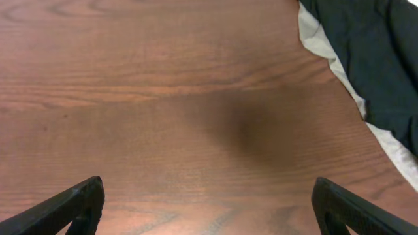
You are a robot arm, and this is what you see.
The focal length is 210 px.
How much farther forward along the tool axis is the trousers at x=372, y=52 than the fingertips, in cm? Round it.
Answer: 26 cm
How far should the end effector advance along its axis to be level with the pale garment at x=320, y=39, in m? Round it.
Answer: 0.31 m
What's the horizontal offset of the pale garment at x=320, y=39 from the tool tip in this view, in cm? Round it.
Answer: right 19 cm
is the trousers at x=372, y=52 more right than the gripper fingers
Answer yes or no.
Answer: yes
